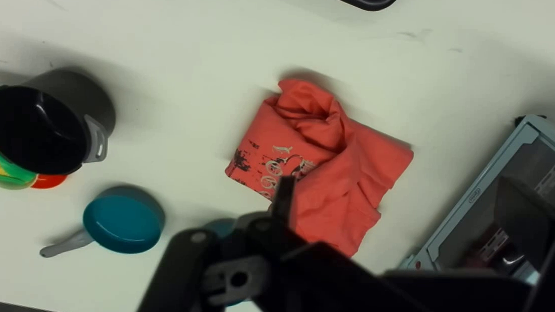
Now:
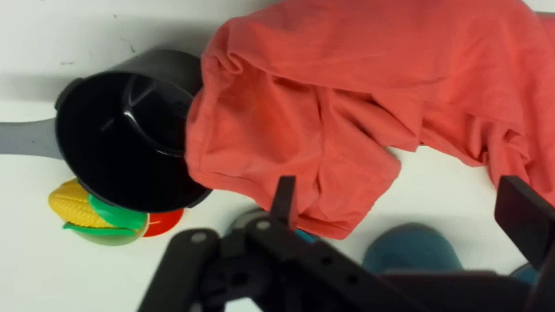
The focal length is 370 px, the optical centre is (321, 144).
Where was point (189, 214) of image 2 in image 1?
[68, 179]
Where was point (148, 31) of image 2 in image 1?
[64, 57]
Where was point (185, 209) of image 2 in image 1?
[67, 176]
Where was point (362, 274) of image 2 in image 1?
on the gripper
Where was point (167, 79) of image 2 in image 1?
[62, 99]
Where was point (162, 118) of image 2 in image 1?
[63, 111]
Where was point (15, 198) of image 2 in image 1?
out of view
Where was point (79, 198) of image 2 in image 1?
out of view
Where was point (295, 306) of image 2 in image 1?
on the gripper
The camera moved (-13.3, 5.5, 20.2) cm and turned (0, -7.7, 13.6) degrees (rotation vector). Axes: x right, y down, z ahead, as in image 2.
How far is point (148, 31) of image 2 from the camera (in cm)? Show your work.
Same point in image 1: (64, 57)
Lens distortion: small
With the camera's turn undone = (64, 57) rotated by (0, 7.7, -13.6) degrees = (120, 116)
Disparity in y = 116 − 31 = 85 px
Pixels from centre = 116 − 144 = -28 px
Depth = (focal length × move down − pixels from centre × move ahead) / disparity = (370 × 5.5 − (-28) × 20.2) / 85 = (2035 − (-565.6)) / 85 = 2600.6 / 85 = 30.6 cm
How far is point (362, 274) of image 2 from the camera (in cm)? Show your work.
Same point in image 1: it moves with the camera, so can't triangulate
Depth ≈ 8.7 cm
